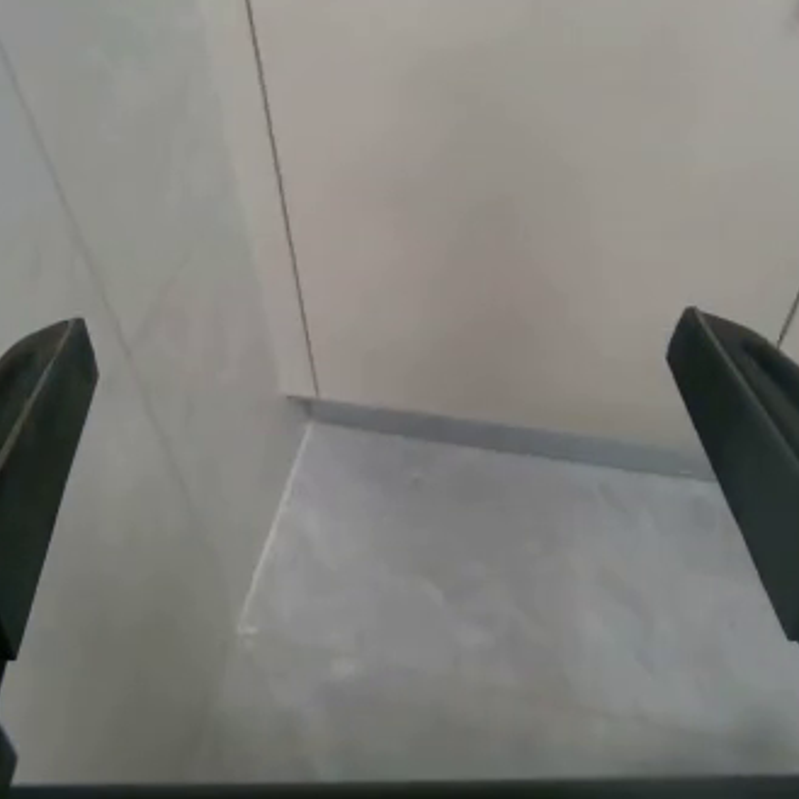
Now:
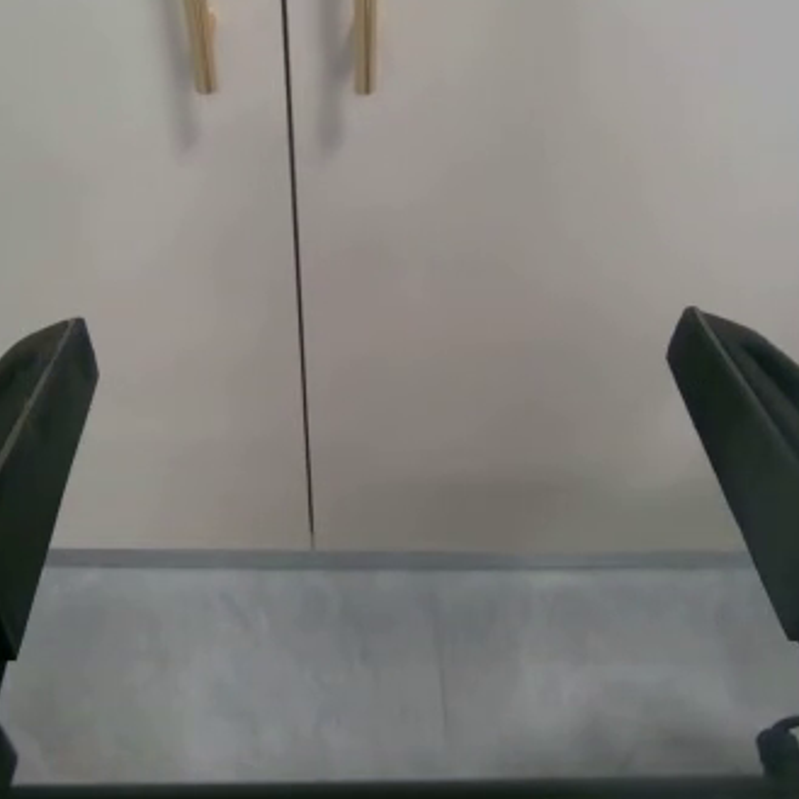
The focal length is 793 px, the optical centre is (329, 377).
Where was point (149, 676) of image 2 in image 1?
[538, 554]
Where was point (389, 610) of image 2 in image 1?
hidden
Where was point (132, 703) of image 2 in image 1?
[523, 575]
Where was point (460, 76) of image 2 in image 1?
out of view
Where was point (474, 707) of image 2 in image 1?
out of view
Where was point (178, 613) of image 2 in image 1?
[565, 502]
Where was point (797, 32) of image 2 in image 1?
out of view
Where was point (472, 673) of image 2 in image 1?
out of view
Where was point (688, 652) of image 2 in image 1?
out of view
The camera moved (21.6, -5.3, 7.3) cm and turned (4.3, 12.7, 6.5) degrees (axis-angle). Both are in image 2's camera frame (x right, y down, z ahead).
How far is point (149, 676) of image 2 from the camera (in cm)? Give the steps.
Same point in image 1: (538, 554)
Lens distortion: small
Corrected for the turn = (538, 554) rotated by (-4.3, -12.7, -6.5) degrees = (381, 596)
Parallax in x = 381 - 149 = 232 px
Pixels from centre = 381 - 329 = 52 px
Depth = (focal length * move right - pixels from centre * move ahead) / parallax = (793 * 21.6 - 52 * 7.3) / 232 = (17128.8 - 379.6) / 232 = 16749.2 / 232 = 72.2 cm
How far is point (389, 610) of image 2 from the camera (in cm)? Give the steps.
Same point in image 1: hidden, so can't triangulate
Depth by eye ~ 73.4 cm
